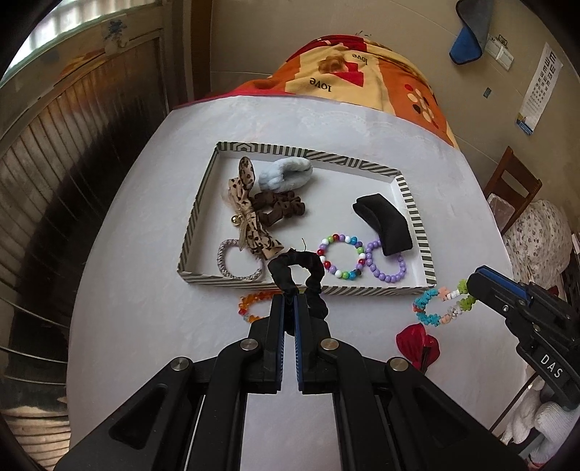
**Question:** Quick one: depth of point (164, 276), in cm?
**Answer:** 24.0 cm.

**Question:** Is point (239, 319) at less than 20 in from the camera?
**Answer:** Yes.

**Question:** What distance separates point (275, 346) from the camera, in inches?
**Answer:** 3.1 in.

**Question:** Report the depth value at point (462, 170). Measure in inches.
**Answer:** 17.4 in.

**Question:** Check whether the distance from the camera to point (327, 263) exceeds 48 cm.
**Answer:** No.

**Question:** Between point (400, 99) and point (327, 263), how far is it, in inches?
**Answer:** 19.4 in.

